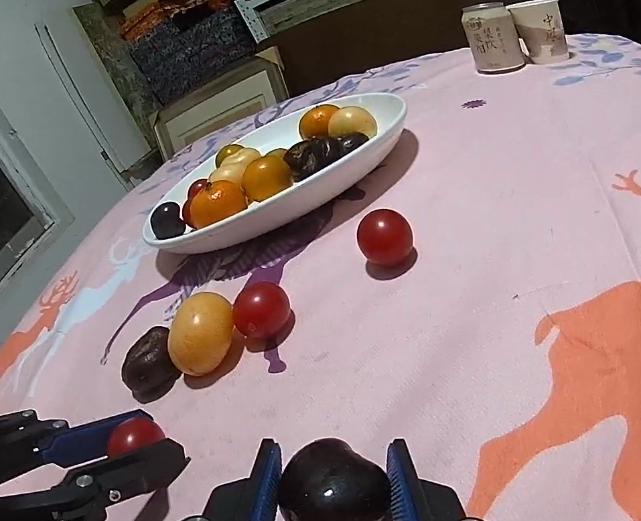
**What's the camera's distance to the dark plum located at (333, 488) in meters? Roughly is fine.**
0.10

**The point at (449, 243) is how far from the dark plum located at (333, 488) in meters? Roughly is fine.**
0.15

**Is the point at (147, 79) more than 1 meter from where the picture was taken? True or false?**
True

**Find the distance between the point at (500, 57) and the camera. (in meters) Roughly is fine.**
0.44

